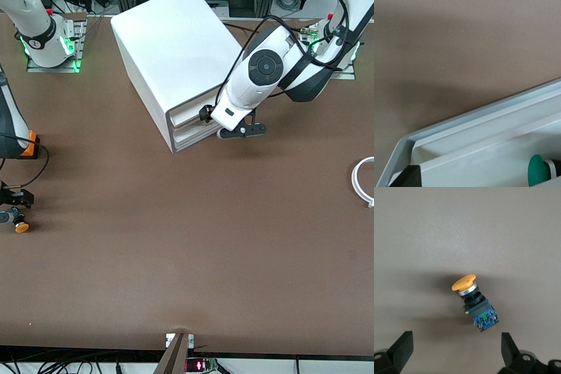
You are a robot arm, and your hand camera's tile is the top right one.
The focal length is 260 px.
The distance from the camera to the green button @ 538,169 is 227 mm.
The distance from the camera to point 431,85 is 317 mm.
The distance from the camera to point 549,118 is 235 mm.
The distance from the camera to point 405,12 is 281 mm.
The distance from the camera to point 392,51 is 301 mm.
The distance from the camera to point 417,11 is 280 mm.
